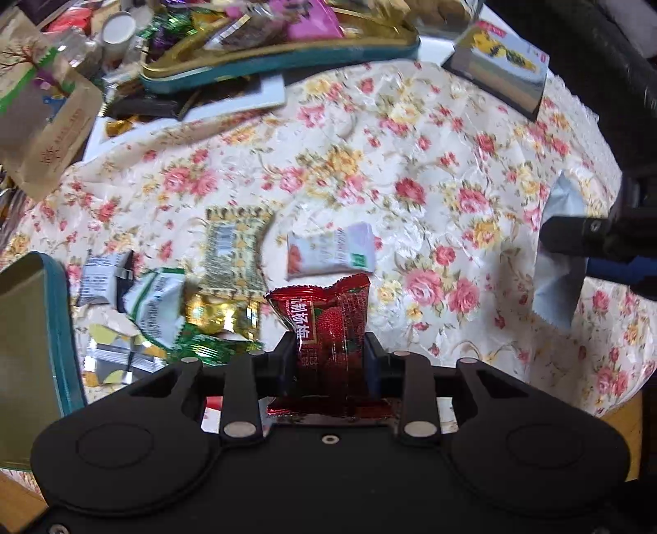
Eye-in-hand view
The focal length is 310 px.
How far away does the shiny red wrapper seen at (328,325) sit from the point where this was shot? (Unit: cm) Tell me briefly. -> The distance between the lens and the shiny red wrapper seen at (328,325) is 13 cm.
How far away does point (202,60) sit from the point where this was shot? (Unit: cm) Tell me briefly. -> The distance between the lens and point (202,60) is 20 cm.
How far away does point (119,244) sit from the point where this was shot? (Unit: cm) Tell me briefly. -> The distance between the lens and point (119,244) is 21 cm.
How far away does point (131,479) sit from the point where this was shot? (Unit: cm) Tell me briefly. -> The distance between the lens and point (131,479) is 4 cm.
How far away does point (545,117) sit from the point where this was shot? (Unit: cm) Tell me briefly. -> The distance between the lens and point (545,117) is 26 cm.
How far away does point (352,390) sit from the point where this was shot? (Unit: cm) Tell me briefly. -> The distance between the lens and point (352,390) is 12 cm.
